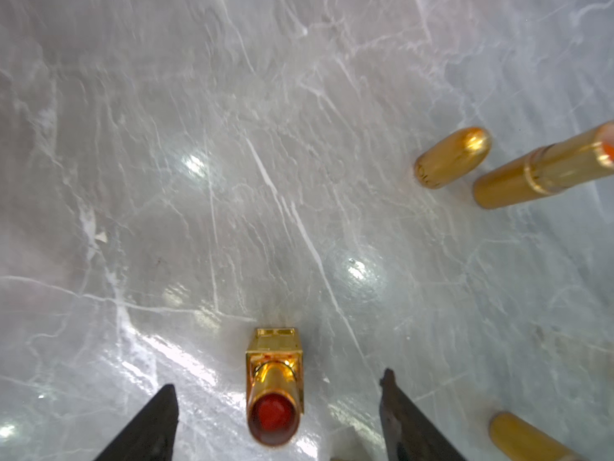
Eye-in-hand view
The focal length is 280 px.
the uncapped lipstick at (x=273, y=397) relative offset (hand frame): Left by 0.3cm, up by 0.7cm, back by 0.5cm
